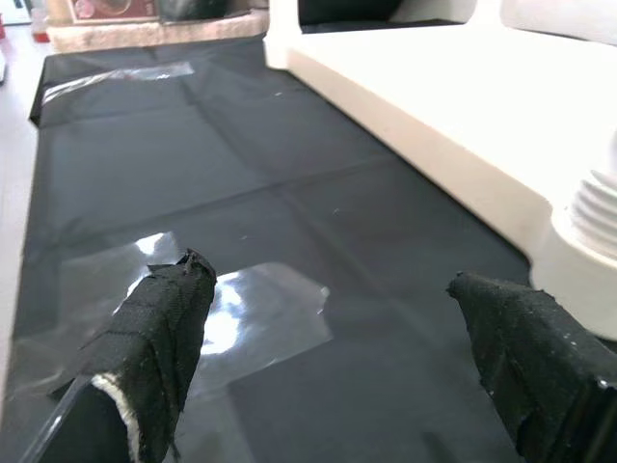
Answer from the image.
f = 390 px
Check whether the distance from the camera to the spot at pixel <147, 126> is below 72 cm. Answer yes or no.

yes

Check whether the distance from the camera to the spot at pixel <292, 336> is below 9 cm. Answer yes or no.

no

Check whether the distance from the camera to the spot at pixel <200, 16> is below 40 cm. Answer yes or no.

no

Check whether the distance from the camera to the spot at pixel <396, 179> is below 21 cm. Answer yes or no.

no

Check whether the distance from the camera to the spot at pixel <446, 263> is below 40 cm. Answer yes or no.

yes

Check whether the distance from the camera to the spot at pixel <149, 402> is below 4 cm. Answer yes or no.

no

